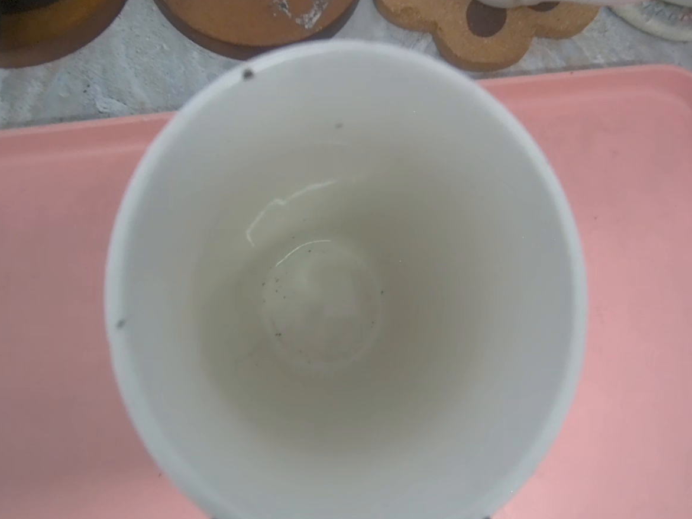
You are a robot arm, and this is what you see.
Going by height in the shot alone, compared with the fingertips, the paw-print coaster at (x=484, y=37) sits higher.
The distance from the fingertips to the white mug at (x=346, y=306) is 0.074 m.
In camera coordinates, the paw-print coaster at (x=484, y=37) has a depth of 0.196 m.
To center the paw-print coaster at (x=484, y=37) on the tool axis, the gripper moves 0.069 m to the right and 0.087 m up.
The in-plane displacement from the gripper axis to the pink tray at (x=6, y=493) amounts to 0.125 m to the left and 0.054 m down.
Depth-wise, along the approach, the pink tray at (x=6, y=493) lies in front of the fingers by 0.031 m.
